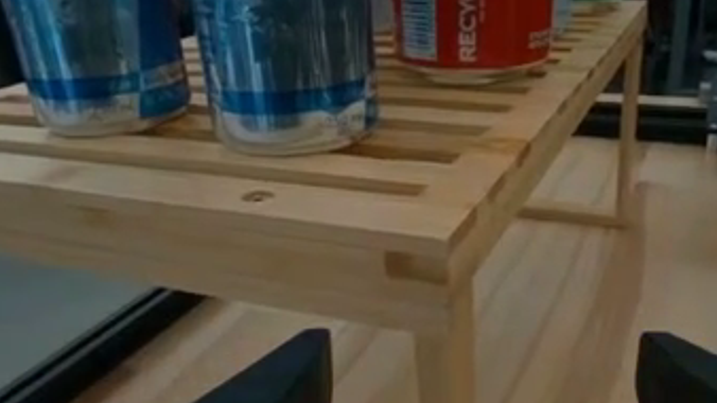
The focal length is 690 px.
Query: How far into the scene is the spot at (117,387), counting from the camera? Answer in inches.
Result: 15.5 inches
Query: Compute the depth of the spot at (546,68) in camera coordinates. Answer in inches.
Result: 11.3 inches
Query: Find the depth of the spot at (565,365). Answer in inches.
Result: 14.4 inches
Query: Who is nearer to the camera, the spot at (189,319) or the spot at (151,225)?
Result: The spot at (151,225)
